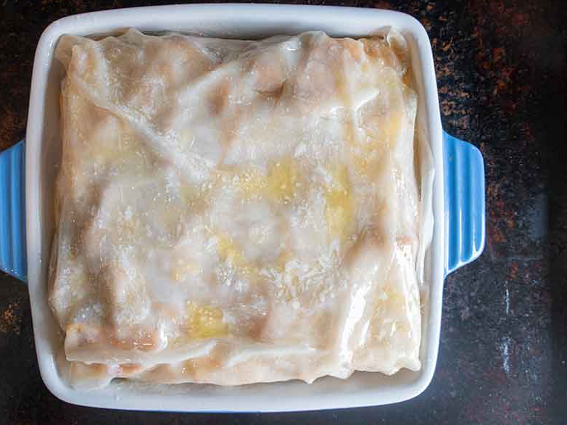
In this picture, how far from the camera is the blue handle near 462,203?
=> Looks like 50.9 cm.
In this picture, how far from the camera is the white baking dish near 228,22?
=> Looks like 49.5 cm.
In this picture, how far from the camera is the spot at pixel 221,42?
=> Looks like 50.2 cm.
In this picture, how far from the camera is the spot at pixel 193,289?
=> Looks like 47.4 cm.
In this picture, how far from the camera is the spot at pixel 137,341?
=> Looks like 47.1 cm.
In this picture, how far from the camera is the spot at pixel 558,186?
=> Looks like 61.7 cm.
